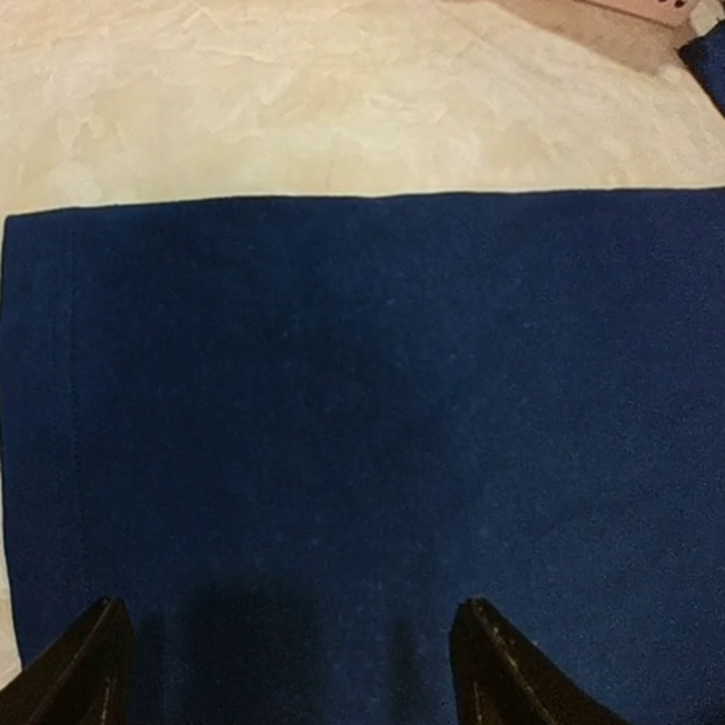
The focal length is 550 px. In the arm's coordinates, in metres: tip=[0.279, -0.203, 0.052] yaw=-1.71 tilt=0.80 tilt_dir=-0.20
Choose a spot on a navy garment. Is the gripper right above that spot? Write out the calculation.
Navy garment: pixel (302, 422)
Where the gripper would land: (281, 606)
Gap right in the picture ≈ 0.007 m
Gap up in the picture ≈ 0.051 m
Picture right, in the arm's axes = (cos(yaw), sin(yaw)) = (cos(-1.71), sin(-1.71)) = (-0.139, -0.990)
Picture up, in the arm's axes = (-sin(yaw), cos(yaw)) = (0.990, -0.139)
Move = gap right × picture right + gap up × picture up = 0.007 × (-0.139, -0.990) + 0.051 × (0.990, -0.139) = (0.050, -0.014) m
Goal = tip + move = (0.279, -0.203) + (0.050, -0.014) = (0.329, -0.217) m
Distance to move = √(0.050² + (-0.014)²) = 0.052 m
Lined up (within 0.02 m)? 0.052 ≥ 0.02, so no
